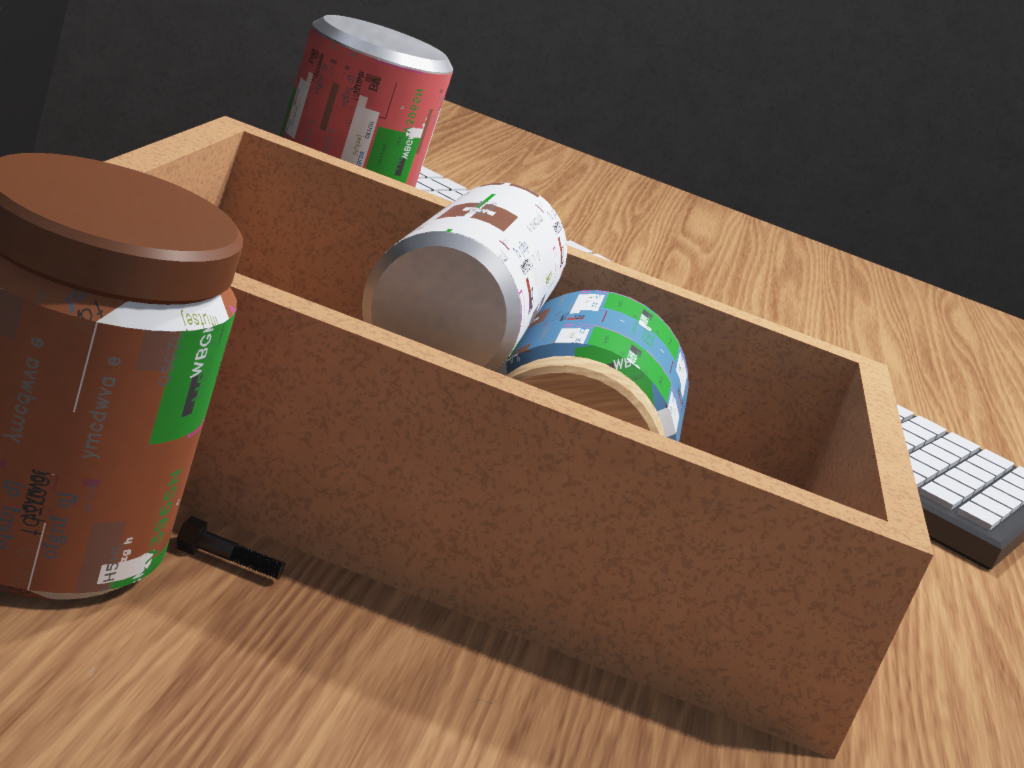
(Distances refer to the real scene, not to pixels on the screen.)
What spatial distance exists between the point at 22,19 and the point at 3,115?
0.084m

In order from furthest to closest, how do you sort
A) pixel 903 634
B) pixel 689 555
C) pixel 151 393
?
1. pixel 903 634
2. pixel 689 555
3. pixel 151 393

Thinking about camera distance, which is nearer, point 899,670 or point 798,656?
point 798,656

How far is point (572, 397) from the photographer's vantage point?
512mm

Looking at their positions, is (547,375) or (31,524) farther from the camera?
(547,375)

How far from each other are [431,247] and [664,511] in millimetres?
113

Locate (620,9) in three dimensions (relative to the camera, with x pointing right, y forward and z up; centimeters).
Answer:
(27.3, 386.1, 94.2)

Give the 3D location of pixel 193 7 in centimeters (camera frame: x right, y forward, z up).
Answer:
(-76.1, 366.9, 90.0)

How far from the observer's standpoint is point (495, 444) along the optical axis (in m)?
0.466

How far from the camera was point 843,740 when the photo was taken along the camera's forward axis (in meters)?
0.476

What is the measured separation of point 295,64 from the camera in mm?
3767

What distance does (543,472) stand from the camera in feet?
1.530

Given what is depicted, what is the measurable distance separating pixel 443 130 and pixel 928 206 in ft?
10.897

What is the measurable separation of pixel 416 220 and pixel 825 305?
1.570ft

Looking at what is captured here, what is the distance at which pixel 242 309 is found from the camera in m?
0.467

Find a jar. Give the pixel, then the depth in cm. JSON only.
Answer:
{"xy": [102, 366], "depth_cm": 38.5}

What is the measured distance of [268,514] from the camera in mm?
486

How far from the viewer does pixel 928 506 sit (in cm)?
69.0
